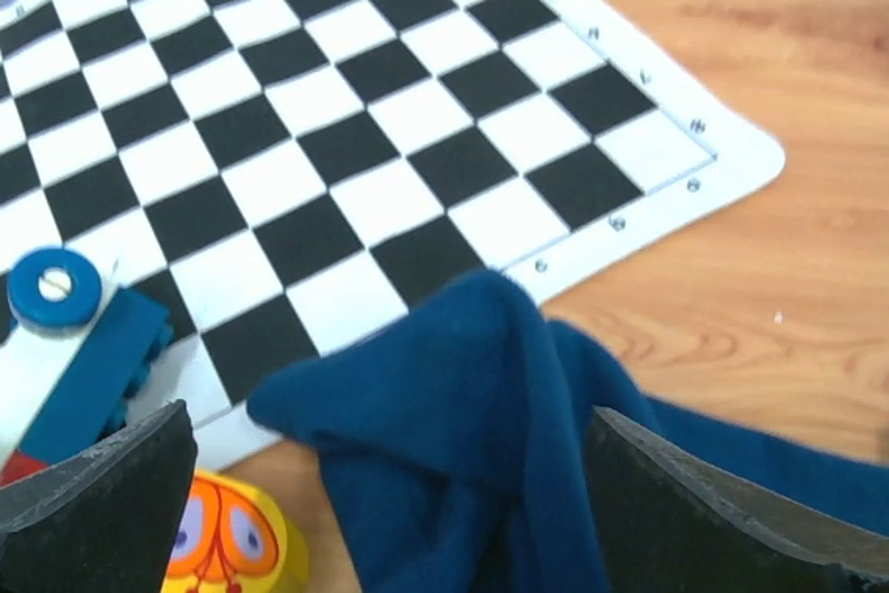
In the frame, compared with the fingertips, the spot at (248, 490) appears lower.
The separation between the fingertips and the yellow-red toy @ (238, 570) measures 7 cm.
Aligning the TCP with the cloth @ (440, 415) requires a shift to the right.
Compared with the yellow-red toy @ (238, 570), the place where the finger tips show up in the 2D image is higher.
